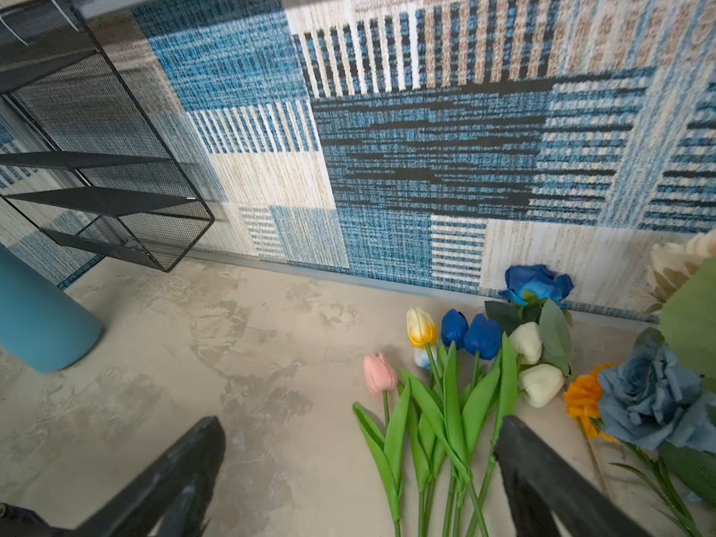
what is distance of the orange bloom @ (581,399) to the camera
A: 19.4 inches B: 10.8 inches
B

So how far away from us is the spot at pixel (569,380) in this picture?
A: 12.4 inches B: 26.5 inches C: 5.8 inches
A

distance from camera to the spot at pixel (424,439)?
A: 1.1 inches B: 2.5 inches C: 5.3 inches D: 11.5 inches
D

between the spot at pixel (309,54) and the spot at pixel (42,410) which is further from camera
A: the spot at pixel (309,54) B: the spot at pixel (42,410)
B

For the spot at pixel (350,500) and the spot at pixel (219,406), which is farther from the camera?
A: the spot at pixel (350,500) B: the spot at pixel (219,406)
B

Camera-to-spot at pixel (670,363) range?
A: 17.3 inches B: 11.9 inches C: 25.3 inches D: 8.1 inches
D

